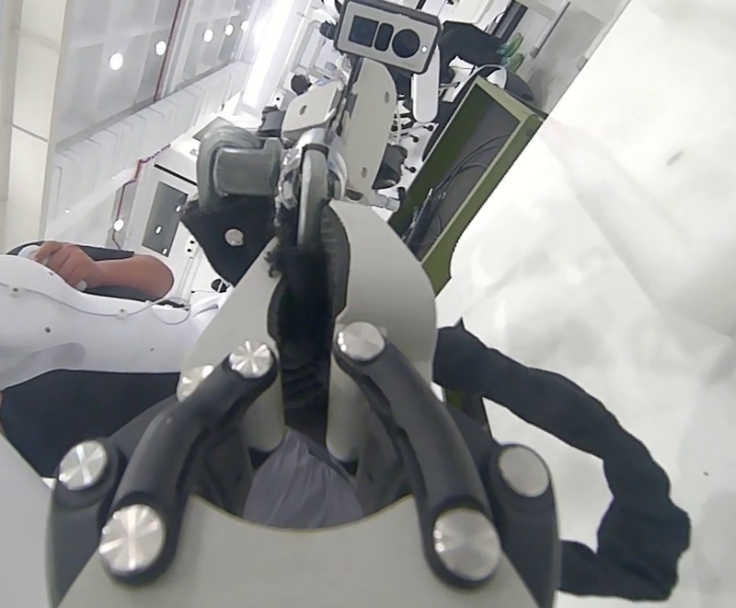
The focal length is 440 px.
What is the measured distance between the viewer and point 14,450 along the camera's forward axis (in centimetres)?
32.3

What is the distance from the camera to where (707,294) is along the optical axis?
24.3cm

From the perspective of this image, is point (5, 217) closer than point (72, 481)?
No

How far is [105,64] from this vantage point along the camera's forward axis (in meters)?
4.121

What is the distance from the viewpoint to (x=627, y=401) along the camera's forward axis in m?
0.304

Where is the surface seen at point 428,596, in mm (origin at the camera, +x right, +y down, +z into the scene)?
(7, 36, 60)

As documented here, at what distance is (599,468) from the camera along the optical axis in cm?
30.5

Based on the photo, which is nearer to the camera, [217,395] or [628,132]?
[217,395]

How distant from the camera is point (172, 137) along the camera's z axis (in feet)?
17.241

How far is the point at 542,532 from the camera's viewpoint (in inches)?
2.80

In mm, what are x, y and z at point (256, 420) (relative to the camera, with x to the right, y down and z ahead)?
(-21, 22, 86)

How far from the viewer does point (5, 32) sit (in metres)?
2.810

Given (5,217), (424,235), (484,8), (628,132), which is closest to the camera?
(628,132)

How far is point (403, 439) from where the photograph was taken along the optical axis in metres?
0.077

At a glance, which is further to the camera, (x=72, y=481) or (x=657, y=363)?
(x=657, y=363)

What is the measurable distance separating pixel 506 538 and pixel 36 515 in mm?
371

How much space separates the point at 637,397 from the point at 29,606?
1.341 ft

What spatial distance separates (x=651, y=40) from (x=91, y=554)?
52.9 cm

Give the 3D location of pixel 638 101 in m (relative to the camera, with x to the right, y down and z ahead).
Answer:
(0.236, -0.174, 0.388)

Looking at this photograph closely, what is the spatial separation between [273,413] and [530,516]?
0.047 m

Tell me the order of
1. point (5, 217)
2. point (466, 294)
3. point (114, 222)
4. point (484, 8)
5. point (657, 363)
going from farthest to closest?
point (114, 222) → point (5, 217) → point (484, 8) → point (466, 294) → point (657, 363)

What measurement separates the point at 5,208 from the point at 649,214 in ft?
16.316

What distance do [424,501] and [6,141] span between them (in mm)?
4753
